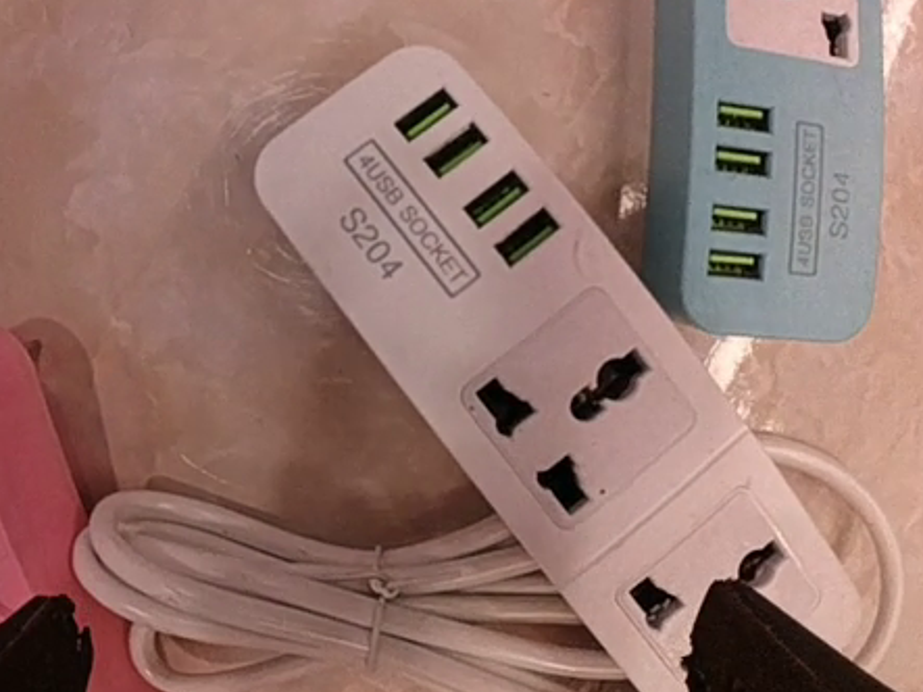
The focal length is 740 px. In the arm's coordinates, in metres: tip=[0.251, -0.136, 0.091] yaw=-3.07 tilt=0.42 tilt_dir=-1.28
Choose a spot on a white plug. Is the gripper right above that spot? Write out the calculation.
White plug: pixel (474, 274)
Where the gripper would land: (417, 462)
Gap right in the picture ≈ 0.013 m
Gap up in the picture ≈ 0.049 m
Picture right, in the arm's axes = (cos(yaw), sin(yaw)) = (cos(-3.07), sin(-3.07)) = (-0.997, -0.072)
Picture up, in the arm's axes = (-sin(yaw), cos(yaw)) = (0.072, -0.997)
Move = gap right * picture right + gap up * picture up = 0.013 * (-0.997, -0.072) + 0.049 * (0.072, -0.997) = (-0.009, -0.050) m
Goal = tip + move = (0.251, -0.136) + (-0.009, -0.050) = (0.242, -0.186) m
Distance to move = sqrt((-0.009)^2 + (-0.050)^2) = 0.051 m
Lined up (within 0.02 m)? 0.051 >= 0.02, so no
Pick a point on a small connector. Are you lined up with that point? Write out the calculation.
Small connector: pixel (469, 142)
Where the gripper would land: (417, 462)
Gap right in the picture ≈ 0.013 m
Gap up in the picture ≈ 0.074 m
Picture right, in the arm's axes = (cos(yaw), sin(yaw)) = (cos(-3.07), sin(-3.07)) = (-0.997, -0.072)
Picture up, in the arm's axes = (-sin(yaw), cos(yaw)) = (0.072, -0.997)
Move = gap right * picture right + gap up * picture up = 0.013 * (-0.997, -0.072) + 0.074 * (0.072, -0.997) = (-0.008, -0.075) m
Goal = tip + move = (0.251, -0.136) + (-0.008, -0.075) = (0.243, -0.211) m
Distance to move = sqrt((-0.008)^2 + (-0.075)^2) = 0.075 m
Lined up (within 0.02 m)? 0.075 >= 0.02, so no
